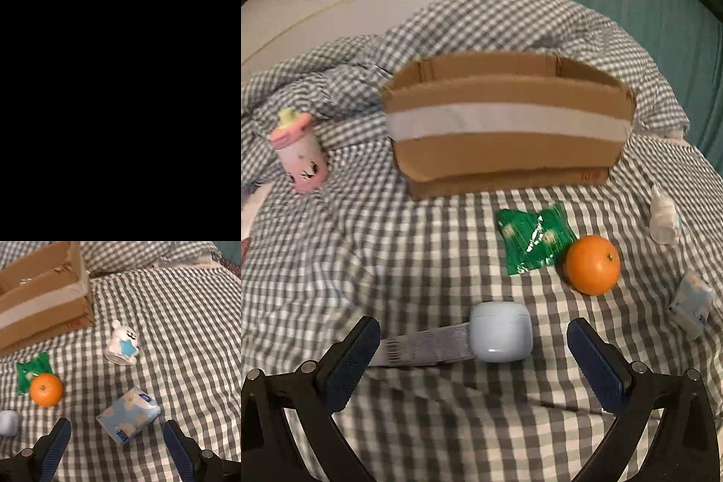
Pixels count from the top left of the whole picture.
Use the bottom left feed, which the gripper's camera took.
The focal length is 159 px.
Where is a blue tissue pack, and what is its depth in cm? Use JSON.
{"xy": [129, 414], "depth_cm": 20.6}
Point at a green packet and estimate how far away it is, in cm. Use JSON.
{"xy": [33, 368], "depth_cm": 25.8}
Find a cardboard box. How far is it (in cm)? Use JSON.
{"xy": [35, 308], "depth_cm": 21.6}
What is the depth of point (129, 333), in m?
0.246
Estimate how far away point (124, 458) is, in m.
0.189
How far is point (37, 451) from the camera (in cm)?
7.1
